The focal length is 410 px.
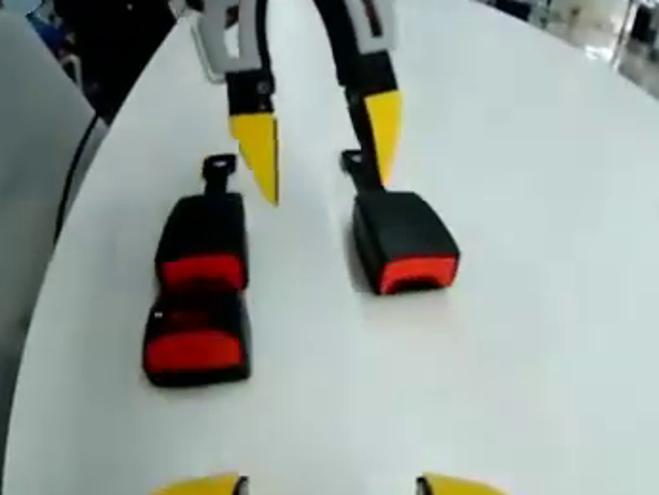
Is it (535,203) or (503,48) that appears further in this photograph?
(503,48)

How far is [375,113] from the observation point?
193 mm

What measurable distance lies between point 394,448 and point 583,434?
0.11 meters

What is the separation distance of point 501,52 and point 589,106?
0.23 meters

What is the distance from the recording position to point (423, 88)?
473 millimetres

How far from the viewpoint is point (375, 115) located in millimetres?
193

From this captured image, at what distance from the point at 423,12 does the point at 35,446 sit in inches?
46.63

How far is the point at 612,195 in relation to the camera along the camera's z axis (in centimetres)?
34.3

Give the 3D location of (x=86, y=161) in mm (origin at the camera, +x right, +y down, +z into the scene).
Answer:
(-234, -92, 339)

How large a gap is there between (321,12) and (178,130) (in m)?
0.23

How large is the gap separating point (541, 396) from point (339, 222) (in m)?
0.17

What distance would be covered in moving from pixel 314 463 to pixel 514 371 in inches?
4.58

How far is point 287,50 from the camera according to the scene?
0.57 metres

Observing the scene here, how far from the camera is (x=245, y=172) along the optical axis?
0.31 metres

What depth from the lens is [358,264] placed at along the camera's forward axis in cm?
24.3

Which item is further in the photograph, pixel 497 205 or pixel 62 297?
pixel 497 205

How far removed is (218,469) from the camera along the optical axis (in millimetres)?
150

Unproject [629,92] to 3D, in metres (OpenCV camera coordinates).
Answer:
(0.744, -0.415, 0.750)

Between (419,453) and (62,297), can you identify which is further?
(62,297)

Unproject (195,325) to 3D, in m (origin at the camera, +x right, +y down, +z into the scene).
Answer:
(-0.059, 0.033, 0.168)

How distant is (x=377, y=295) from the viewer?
226 millimetres

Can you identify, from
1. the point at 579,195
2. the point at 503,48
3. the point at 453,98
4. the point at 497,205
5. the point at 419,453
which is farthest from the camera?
the point at 503,48

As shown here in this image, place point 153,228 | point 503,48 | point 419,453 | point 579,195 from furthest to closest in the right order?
point 503,48
point 579,195
point 153,228
point 419,453
